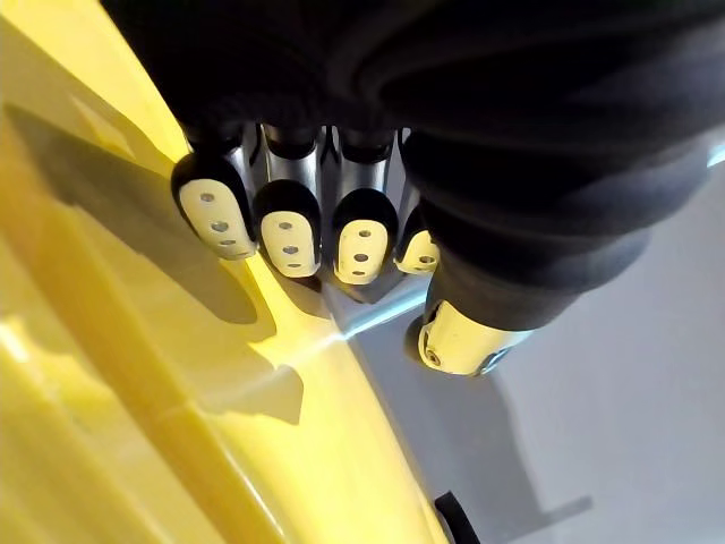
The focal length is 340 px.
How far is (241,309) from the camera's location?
0.477ft

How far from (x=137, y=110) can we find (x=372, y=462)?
9.18 inches

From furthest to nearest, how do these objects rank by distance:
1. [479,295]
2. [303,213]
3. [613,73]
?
1. [303,213]
2. [479,295]
3. [613,73]

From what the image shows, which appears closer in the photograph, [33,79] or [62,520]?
[62,520]

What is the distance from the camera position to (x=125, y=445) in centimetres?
8.2

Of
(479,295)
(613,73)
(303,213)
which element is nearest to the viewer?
(613,73)

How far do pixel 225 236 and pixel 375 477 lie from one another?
190mm

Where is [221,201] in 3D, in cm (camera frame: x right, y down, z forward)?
(-4.0, -2.2, 9.2)

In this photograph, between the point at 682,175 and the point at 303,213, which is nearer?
the point at 682,175

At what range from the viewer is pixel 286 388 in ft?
0.487

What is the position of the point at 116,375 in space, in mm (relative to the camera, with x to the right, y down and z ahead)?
(-61, 22, 82)

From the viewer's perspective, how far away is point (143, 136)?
0.141 m

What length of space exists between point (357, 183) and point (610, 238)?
7.1cm

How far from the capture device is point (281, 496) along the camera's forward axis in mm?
103

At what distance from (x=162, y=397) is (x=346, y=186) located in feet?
0.259

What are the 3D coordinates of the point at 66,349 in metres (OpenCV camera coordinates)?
(-0.068, 0.015, 0.077)

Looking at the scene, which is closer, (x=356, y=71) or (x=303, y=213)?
(x=356, y=71)

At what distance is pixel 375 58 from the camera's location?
63 mm

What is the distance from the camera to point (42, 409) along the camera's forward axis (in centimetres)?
7.0

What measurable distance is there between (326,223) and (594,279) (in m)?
0.087

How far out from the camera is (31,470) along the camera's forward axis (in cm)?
6.3

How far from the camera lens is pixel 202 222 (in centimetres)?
9.8

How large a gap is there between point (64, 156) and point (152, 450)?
93 mm
